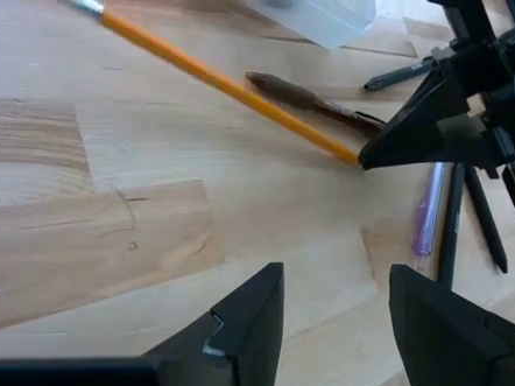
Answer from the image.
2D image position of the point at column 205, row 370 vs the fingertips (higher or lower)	lower
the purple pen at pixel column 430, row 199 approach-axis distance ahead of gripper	7.1 inches
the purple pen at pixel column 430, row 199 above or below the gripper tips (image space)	above
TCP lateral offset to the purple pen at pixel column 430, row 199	right 3.5 inches
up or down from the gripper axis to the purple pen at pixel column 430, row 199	down
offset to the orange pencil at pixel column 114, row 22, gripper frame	left 4.1 inches / up 3.2 inches / forward 4.3 inches
